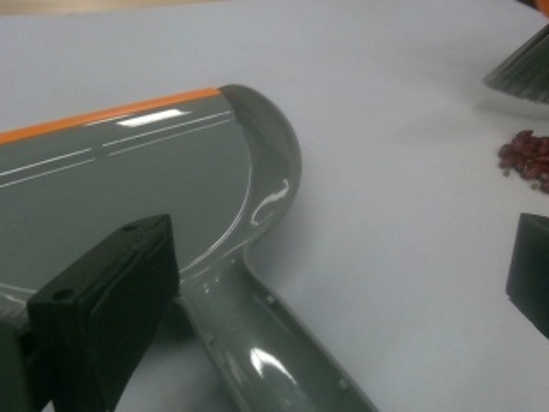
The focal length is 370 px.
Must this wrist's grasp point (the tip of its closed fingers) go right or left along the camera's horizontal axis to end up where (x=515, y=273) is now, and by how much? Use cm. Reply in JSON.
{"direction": "right", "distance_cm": 4.0}

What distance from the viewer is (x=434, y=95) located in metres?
0.305

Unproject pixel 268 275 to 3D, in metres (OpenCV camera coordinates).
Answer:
(-0.002, 0.032, 0.170)

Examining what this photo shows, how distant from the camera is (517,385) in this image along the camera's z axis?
146 mm

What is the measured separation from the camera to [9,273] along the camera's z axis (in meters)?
0.155

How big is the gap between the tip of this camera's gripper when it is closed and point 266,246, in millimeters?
74

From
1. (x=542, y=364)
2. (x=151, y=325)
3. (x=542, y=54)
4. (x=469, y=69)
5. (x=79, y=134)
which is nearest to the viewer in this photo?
(x=151, y=325)

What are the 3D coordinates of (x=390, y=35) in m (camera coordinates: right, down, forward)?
(0.122, -0.179, 0.381)

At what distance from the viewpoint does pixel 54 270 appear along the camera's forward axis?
0.519 ft

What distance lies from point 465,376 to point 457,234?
80mm

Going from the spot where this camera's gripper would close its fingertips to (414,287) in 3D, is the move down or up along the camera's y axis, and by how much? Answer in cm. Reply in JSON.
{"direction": "down", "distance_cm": 3.2}

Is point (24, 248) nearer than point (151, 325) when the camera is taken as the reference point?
No

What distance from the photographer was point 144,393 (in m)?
0.133

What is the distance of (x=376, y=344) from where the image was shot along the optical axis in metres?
0.153

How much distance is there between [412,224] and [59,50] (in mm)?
272

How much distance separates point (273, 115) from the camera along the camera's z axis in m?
0.218

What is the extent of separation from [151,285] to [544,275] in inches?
3.27

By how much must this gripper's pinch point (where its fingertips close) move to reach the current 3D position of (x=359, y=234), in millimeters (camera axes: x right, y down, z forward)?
(26, 7, 80)

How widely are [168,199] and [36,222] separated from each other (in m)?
0.057

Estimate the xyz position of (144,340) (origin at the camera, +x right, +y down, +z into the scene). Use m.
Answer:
(-0.025, 0.026, 0.074)

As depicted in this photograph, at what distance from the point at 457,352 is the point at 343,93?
8.02 inches

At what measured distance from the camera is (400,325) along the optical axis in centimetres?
16.0

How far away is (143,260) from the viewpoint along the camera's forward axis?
0.075m

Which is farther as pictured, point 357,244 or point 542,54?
point 542,54

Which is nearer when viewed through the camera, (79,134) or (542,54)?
(79,134)

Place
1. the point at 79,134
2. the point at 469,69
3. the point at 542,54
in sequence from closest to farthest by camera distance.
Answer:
the point at 79,134 < the point at 542,54 < the point at 469,69

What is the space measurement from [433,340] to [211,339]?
0.096m
